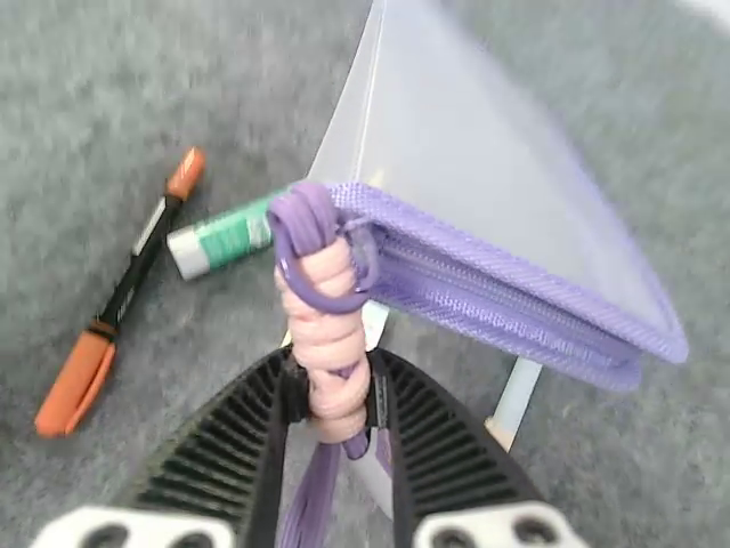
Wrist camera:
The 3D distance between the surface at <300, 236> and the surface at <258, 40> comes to 25 centimeters.
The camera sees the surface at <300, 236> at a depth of 10 centimeters.
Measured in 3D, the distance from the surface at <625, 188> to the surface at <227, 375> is 25 centimeters.
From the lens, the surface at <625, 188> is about 31 centimeters away.
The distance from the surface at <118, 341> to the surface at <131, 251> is 4 centimeters.
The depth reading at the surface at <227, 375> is 23 centimeters.
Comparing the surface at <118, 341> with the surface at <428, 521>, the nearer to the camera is the surface at <428, 521>.
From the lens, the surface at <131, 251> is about 24 centimeters away.
